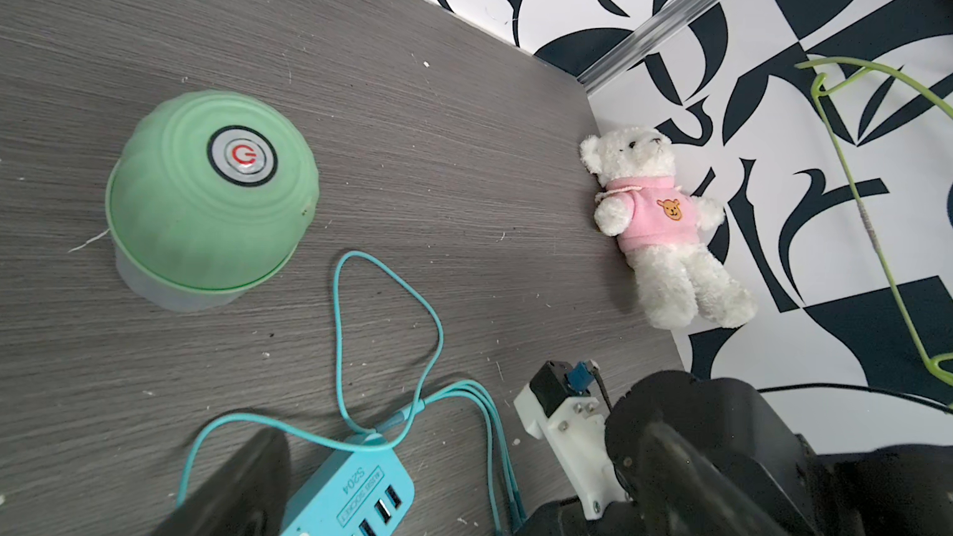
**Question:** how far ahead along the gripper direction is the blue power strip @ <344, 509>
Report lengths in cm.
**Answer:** That'd be 7.9 centimeters.

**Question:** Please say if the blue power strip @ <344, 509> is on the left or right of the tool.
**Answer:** Left, judging by the image.

